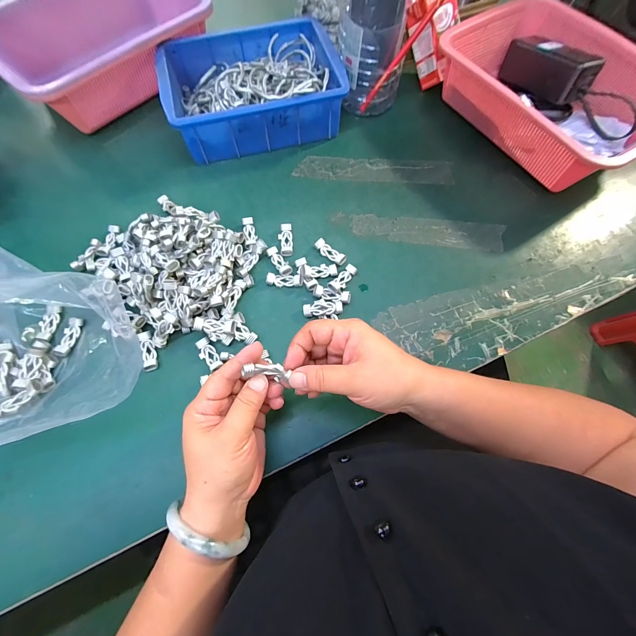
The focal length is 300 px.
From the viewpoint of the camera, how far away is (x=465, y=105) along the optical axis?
443mm

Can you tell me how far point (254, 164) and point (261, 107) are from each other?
7.2cm

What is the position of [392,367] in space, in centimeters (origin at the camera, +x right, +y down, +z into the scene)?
(5.6, 3.8, 22.5)

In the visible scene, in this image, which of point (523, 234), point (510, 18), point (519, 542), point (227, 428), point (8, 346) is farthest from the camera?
point (510, 18)

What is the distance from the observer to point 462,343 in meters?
0.345

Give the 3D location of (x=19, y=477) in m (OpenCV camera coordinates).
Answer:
(-0.294, 0.157, 0.291)

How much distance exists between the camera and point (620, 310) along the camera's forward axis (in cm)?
110.7

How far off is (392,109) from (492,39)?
0.590 ft

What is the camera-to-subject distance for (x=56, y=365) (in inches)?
12.84

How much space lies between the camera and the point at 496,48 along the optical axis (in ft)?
1.550

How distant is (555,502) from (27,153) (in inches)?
29.24

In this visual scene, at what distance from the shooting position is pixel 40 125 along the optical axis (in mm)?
472

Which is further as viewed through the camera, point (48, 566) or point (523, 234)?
point (523, 234)

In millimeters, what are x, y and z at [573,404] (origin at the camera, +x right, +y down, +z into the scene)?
(224, 76, 259)

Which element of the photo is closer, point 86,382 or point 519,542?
point 519,542

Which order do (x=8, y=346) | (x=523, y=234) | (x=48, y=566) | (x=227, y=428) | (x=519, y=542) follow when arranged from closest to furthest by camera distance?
(x=519, y=542) < (x=227, y=428) < (x=48, y=566) < (x=8, y=346) < (x=523, y=234)

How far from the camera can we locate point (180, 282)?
349 mm

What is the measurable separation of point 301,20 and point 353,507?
0.623 m

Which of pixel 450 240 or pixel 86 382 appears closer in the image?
pixel 86 382

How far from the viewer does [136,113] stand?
1.536 ft

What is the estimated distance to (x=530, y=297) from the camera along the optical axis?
0.364 metres

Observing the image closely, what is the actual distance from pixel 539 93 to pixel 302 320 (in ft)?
1.642

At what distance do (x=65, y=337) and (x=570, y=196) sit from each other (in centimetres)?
68.5
